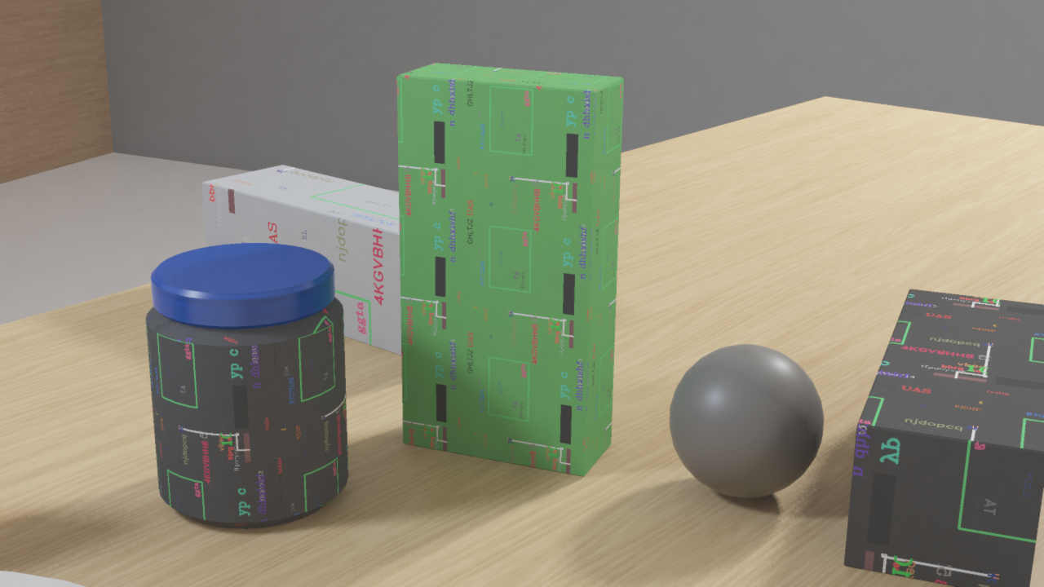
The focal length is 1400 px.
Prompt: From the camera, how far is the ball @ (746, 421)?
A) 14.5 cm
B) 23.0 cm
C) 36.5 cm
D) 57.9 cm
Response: D) 57.9 cm

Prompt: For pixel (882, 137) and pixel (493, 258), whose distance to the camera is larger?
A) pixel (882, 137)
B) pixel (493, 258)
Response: A) pixel (882, 137)

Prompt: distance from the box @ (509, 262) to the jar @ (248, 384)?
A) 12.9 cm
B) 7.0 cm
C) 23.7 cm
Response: A) 12.9 cm

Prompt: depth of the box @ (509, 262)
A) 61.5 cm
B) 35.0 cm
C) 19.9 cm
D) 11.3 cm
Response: A) 61.5 cm

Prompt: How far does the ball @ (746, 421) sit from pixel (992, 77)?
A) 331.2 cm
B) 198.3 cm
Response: A) 331.2 cm

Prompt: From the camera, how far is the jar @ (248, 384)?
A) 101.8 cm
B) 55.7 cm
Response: B) 55.7 cm

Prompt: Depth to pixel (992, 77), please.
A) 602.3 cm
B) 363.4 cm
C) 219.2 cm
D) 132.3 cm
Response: B) 363.4 cm

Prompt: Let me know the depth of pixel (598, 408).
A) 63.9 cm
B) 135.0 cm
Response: A) 63.9 cm

